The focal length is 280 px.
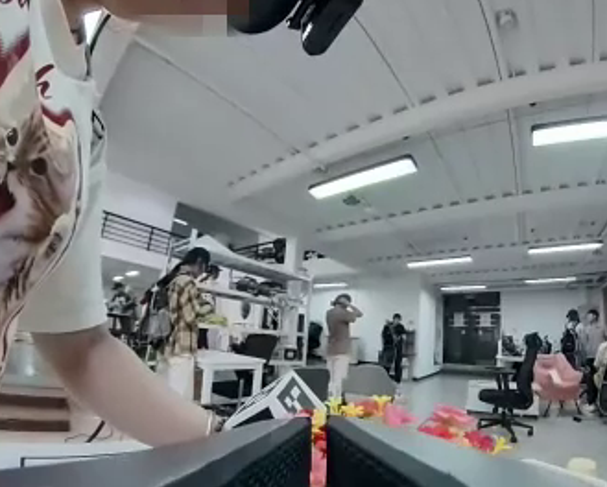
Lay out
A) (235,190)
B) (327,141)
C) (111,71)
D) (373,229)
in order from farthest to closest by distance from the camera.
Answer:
1. (373,229)
2. (235,190)
3. (327,141)
4. (111,71)

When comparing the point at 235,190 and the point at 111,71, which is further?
the point at 235,190

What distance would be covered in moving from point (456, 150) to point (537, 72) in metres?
1.170

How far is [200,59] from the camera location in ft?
6.562

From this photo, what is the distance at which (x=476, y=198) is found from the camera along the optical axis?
3457 millimetres

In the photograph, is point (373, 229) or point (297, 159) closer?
point (297, 159)

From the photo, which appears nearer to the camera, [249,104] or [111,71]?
[111,71]

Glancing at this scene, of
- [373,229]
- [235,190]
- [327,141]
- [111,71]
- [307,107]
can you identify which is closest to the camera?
[111,71]

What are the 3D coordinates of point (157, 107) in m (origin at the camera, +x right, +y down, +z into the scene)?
(-1.431, -1.358, 2.507)

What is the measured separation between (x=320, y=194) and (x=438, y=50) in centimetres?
185.0

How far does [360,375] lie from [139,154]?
11.823 feet

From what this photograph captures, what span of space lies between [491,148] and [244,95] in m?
2.485

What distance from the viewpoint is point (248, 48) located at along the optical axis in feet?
6.232

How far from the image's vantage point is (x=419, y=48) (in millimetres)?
1713

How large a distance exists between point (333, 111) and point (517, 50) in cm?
157.6

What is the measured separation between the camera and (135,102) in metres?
2.415

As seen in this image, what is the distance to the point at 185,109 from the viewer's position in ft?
8.355

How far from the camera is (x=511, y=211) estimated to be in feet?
10.768

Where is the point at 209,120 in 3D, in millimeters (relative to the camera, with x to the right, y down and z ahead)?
(-949, -1250, 2694)

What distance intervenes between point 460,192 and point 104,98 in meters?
4.241

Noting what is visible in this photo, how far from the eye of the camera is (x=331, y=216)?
4.585 metres

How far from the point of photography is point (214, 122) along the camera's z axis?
2723 mm

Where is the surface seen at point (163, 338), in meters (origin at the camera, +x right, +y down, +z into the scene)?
(-1.163, 0.754, 2.078)
